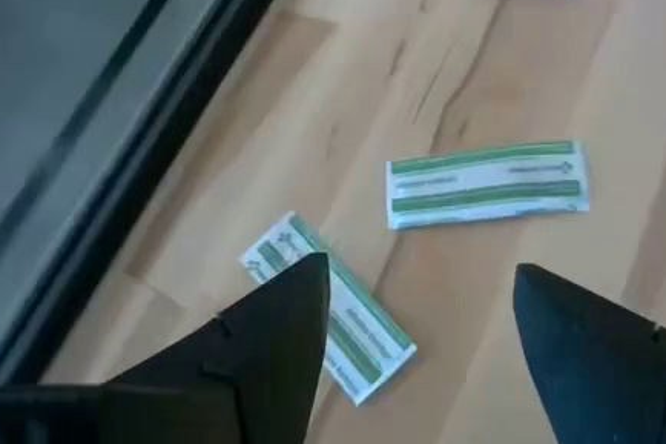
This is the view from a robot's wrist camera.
d(the green strip at (547, 148), the green-and-white adhesive bandage strip at (519, 178)): 2.0cm.
width (the green-and-white adhesive bandage strip at (519, 178)): 3.3cm.
the green-and-white adhesive bandage strip at (519, 178) measured length: 8.9cm.
depth reading for the green strip at (547, 148): 22.6cm.
the green-and-white adhesive bandage strip at (519, 178) camera depth: 22.3cm.
